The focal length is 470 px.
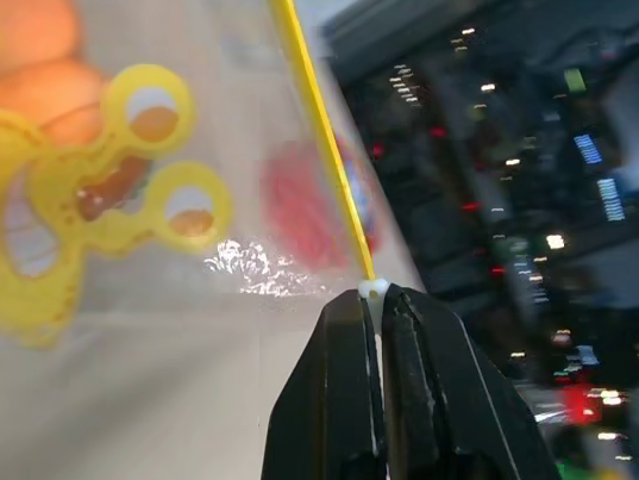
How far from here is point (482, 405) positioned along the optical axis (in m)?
0.061

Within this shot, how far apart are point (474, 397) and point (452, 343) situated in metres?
0.011

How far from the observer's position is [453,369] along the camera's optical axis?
66mm

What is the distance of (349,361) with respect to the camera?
70mm

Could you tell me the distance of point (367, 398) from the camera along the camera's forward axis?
2.49 inches

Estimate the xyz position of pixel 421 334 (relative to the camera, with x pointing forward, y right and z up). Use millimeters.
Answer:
(74, 16, -15)

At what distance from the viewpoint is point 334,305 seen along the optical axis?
0.089 meters

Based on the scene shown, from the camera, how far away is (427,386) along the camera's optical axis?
0.066 metres

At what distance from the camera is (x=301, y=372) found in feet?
0.230

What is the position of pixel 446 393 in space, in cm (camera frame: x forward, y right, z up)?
(6.2, 1.7, -2.1)

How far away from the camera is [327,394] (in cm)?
6.4

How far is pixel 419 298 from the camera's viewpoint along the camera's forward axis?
0.284ft

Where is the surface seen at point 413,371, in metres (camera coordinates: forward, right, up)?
(0.069, 0.014, -0.020)
